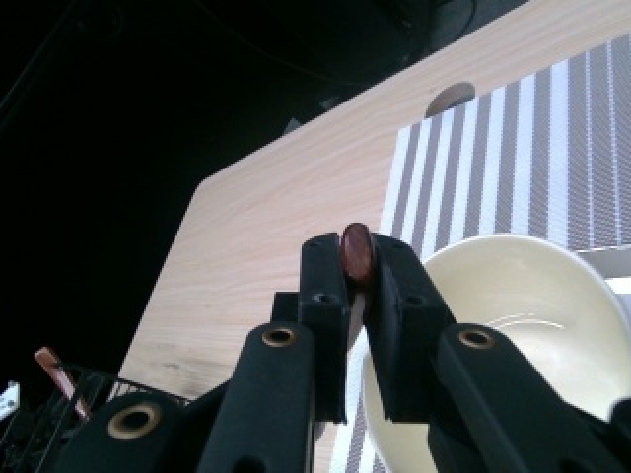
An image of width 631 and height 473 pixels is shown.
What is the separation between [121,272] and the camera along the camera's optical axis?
4.026ft

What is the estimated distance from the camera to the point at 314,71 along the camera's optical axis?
1634mm

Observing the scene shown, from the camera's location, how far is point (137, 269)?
1.26m

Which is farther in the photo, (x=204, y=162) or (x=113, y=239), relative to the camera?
(x=204, y=162)

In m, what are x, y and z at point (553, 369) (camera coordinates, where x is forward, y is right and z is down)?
(0.217, 0.120, 0.067)

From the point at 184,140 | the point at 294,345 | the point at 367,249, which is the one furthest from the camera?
the point at 184,140

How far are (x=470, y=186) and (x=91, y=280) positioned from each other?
3.734ft

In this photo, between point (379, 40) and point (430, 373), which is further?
point (379, 40)

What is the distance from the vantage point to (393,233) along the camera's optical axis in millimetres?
359

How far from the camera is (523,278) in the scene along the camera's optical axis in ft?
0.69

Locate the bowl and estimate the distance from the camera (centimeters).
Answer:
(523, 316), 22.7 centimeters

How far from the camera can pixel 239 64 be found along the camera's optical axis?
1.54m

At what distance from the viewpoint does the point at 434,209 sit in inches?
13.24

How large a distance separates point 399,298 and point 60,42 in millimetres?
1418

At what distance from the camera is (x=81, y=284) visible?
115.7 centimetres

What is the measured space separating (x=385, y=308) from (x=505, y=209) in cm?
23.3

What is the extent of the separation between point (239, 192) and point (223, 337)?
9.65 inches

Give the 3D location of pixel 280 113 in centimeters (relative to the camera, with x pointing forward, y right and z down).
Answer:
(168.4, -13.6, -48.5)
